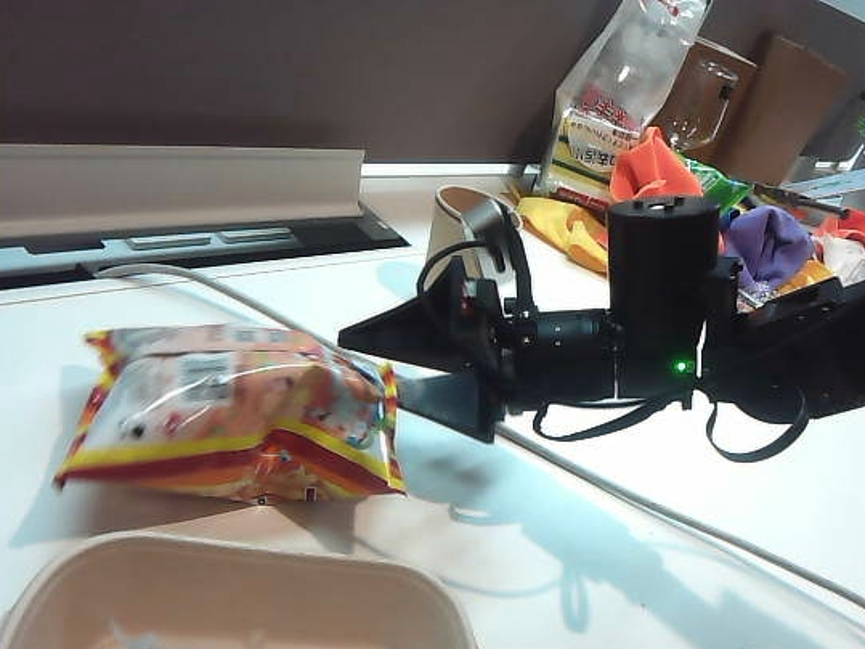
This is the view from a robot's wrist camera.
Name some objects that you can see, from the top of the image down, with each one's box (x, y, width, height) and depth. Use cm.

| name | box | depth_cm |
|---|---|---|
| clear plastic bag | [539, 0, 169, 209] | 91.0 |
| brown cardboard box | [711, 35, 135, 150] | 127.7 |
| brown cardboard box | [652, 37, 105, 125] | 98.2 |

